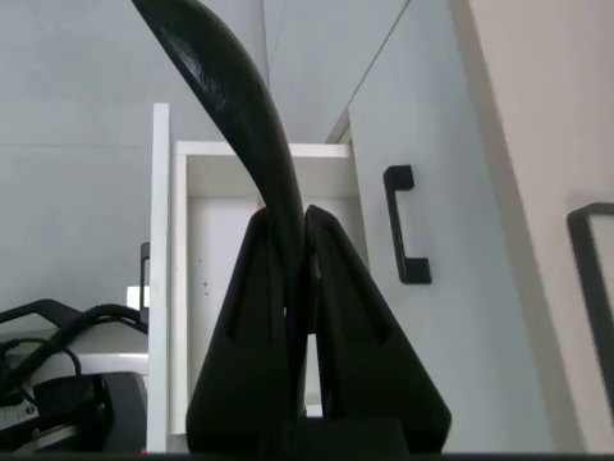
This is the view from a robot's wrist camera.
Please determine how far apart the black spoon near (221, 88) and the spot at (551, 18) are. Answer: about 275 mm
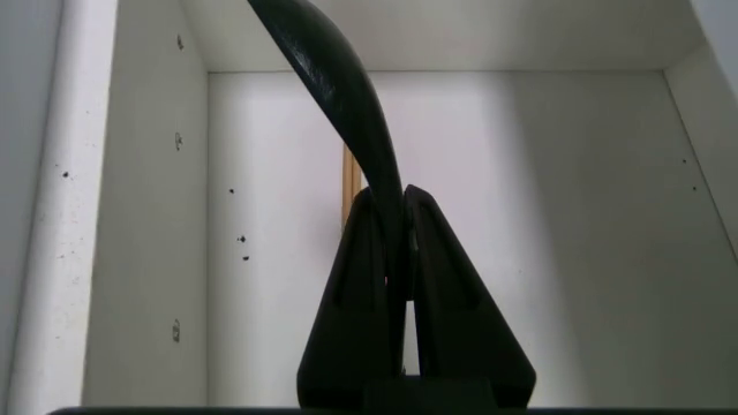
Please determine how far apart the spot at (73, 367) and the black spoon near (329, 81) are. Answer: about 103 mm
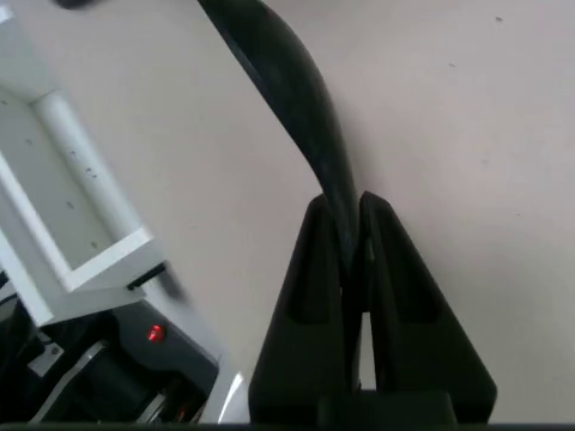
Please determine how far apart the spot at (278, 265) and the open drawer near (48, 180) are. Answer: about 482 mm
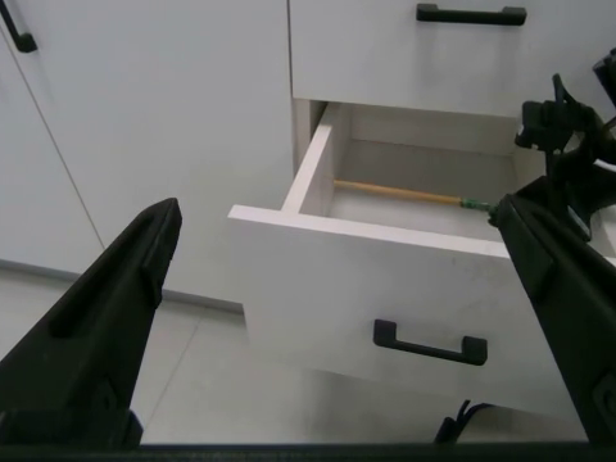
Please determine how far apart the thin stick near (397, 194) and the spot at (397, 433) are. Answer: about 407 mm
